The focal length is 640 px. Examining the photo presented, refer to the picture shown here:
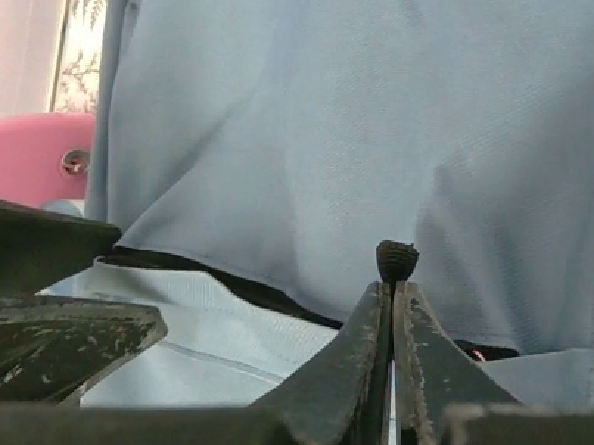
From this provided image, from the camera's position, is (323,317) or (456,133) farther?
(323,317)

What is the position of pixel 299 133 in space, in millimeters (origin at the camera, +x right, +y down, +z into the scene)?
(2, -31, 222)

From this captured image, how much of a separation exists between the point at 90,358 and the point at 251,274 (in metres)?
0.060

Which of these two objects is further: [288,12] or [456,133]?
[288,12]

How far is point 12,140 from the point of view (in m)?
0.424

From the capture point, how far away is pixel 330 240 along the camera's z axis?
212mm

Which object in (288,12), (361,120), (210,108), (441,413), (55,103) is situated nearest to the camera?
(441,413)

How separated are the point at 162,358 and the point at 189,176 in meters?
0.074

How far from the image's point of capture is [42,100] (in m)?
0.590

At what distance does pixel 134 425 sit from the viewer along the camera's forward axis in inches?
1.40

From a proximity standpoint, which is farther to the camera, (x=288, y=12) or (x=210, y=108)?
(x=210, y=108)

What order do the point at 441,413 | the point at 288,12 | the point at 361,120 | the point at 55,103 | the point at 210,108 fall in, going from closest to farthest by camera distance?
1. the point at 441,413
2. the point at 361,120
3. the point at 288,12
4. the point at 210,108
5. the point at 55,103

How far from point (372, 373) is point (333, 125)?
13.0cm

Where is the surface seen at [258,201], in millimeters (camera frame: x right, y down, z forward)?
(-13, -8, 235)

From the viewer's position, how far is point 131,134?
0.285 meters

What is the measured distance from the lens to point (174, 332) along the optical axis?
0.251 meters

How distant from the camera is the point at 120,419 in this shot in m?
0.036

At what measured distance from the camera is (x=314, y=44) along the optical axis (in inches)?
8.64

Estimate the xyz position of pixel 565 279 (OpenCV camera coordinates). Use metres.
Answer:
(0.073, 0.016, 0.166)

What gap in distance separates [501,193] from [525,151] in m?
0.013

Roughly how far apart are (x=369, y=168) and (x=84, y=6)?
369mm

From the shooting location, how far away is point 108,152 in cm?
29.9

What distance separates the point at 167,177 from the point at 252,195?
5.2cm
